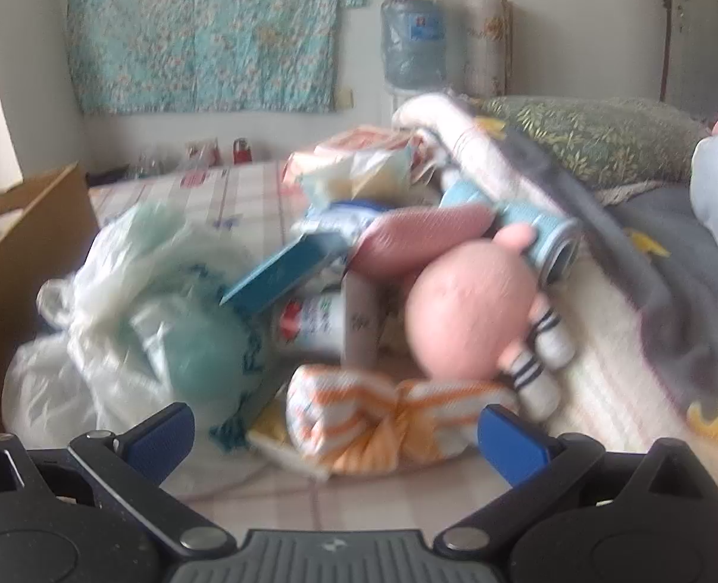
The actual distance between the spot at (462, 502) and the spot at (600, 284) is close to 8 in.
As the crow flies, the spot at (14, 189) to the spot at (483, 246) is 24 in.
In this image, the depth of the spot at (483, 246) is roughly 12 in.
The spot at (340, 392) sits 9 in from the camera.
